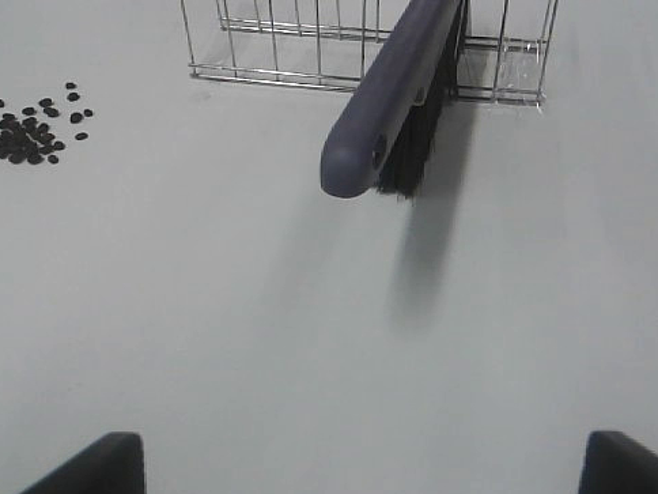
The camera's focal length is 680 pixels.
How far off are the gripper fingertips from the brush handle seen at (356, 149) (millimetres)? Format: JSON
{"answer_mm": 232}
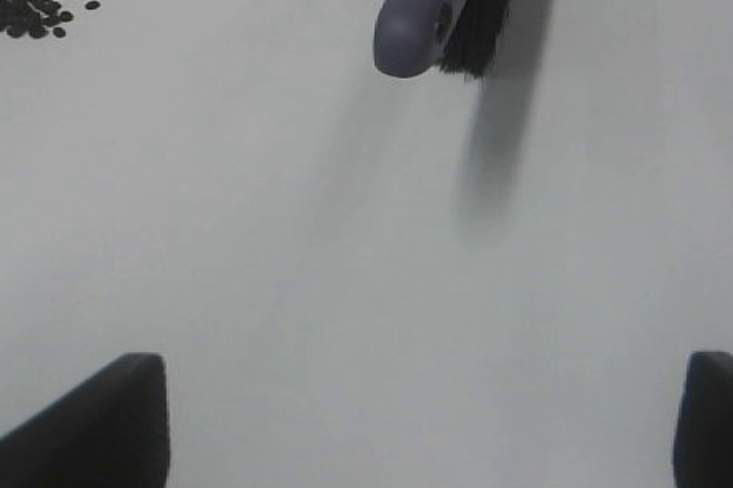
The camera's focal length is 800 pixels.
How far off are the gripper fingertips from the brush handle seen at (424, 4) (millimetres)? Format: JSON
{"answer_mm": 240}
